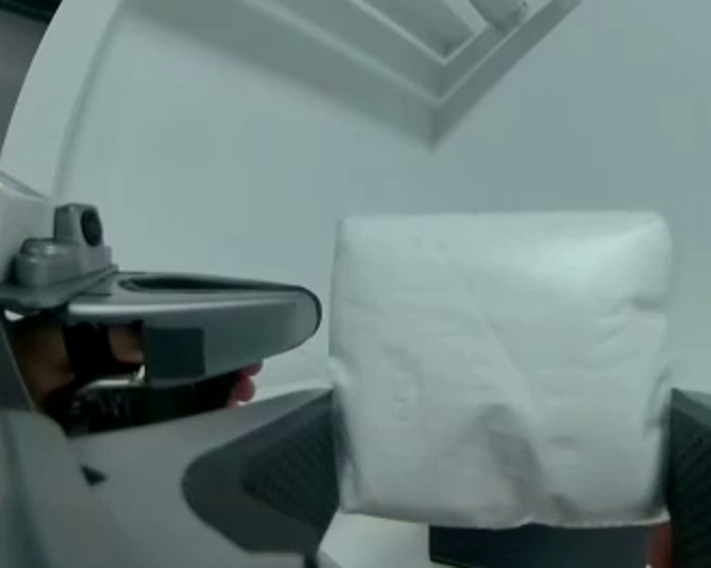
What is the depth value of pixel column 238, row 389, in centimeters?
17.9 centimeters
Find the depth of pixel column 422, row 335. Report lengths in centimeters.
7.8 centimeters
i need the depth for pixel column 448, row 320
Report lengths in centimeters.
7.6 centimeters
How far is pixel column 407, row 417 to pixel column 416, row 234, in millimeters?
47 millimeters
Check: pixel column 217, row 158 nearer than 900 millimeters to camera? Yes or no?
yes
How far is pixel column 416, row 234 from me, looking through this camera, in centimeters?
8.8 centimeters
